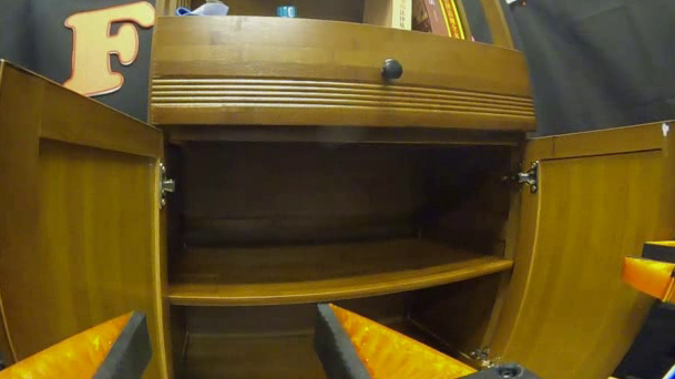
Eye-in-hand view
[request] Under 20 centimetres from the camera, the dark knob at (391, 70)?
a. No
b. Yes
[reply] a. No
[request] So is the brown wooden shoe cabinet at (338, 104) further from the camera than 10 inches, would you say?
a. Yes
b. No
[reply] a. Yes
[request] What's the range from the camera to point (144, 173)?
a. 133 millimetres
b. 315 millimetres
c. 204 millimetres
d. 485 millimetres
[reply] b. 315 millimetres
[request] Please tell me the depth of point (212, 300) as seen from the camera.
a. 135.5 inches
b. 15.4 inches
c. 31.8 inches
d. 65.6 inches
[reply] b. 15.4 inches
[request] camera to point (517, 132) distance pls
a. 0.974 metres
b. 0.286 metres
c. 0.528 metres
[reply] c. 0.528 metres
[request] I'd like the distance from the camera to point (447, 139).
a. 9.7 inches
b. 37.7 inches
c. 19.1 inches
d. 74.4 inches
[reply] c. 19.1 inches
